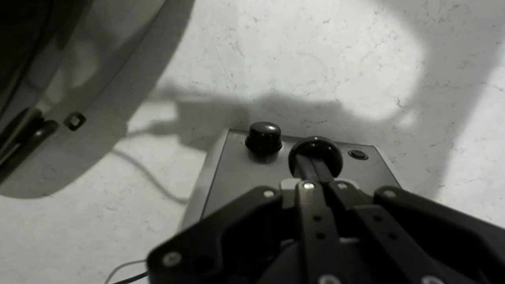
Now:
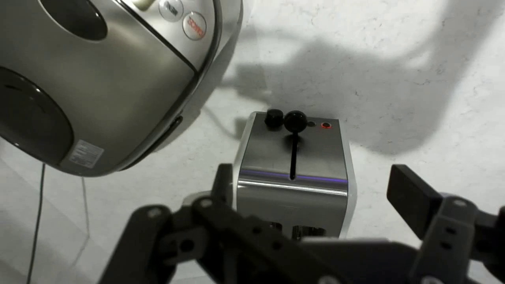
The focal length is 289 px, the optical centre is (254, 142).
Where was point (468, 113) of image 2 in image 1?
out of view
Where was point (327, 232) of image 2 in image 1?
out of view
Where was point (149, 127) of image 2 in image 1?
out of view
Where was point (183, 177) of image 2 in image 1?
[99, 238]
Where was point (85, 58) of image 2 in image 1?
out of view
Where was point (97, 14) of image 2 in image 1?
out of view
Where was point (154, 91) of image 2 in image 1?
out of view
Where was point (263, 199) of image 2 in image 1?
out of view
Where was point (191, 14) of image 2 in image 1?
out of view
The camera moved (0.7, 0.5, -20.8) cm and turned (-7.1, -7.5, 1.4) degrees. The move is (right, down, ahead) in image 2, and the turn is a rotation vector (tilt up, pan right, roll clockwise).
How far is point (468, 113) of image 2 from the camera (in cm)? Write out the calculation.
Match in image 1: out of view, so can't triangulate
Depth by eye: about 43.5 cm
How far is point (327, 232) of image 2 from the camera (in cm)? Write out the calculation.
Match in image 1: out of view, so can't triangulate
Depth by eye: about 35.4 cm
